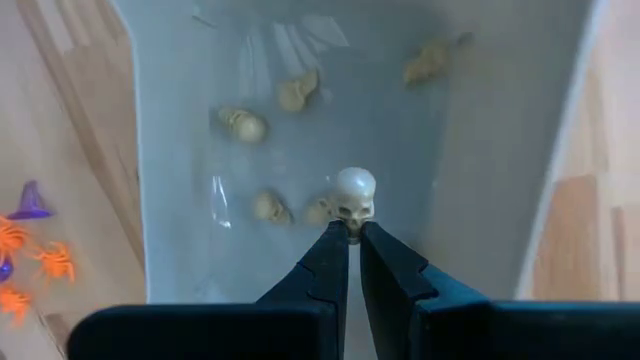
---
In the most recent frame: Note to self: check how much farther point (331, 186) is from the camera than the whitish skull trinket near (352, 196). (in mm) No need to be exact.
Approx. 78 millimetres
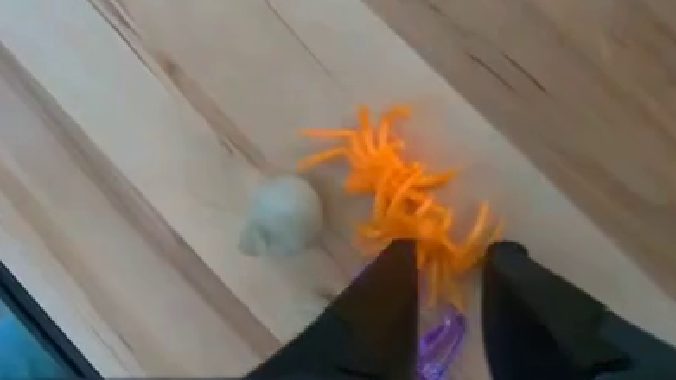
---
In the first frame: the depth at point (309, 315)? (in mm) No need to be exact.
Approx. 34 millimetres
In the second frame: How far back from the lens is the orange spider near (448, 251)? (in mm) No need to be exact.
Approx. 107 millimetres
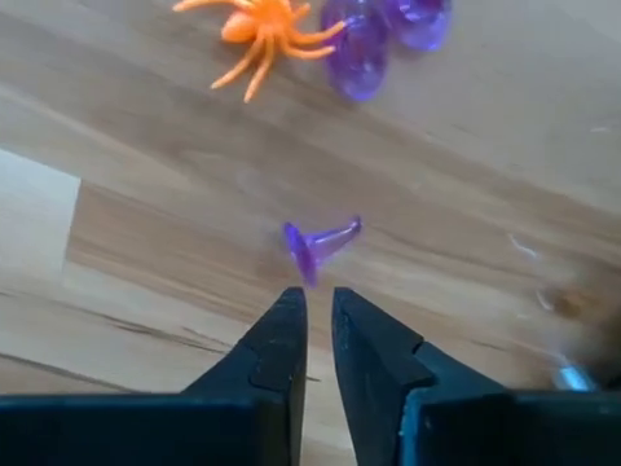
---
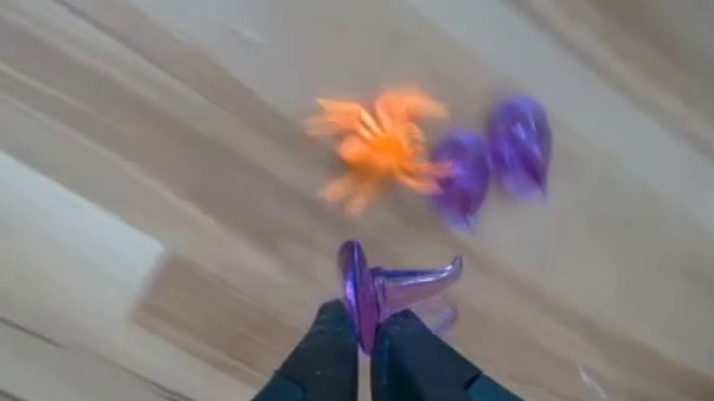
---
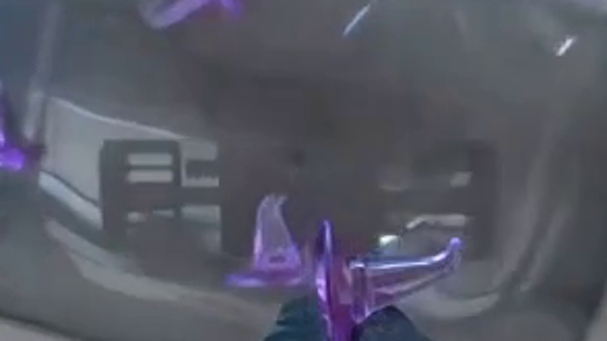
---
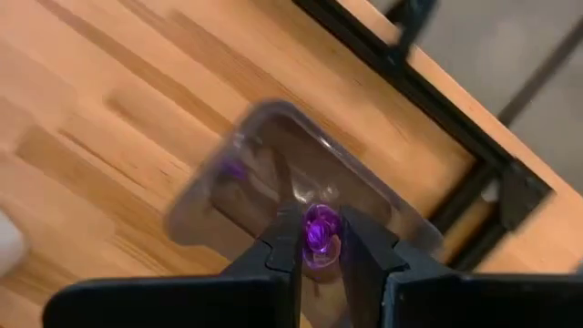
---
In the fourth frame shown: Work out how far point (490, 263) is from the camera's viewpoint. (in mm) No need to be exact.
Approx. 148 millimetres
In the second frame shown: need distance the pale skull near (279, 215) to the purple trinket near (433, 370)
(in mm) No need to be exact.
Approx. 47 millimetres
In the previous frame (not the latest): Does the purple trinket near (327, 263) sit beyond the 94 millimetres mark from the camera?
Yes
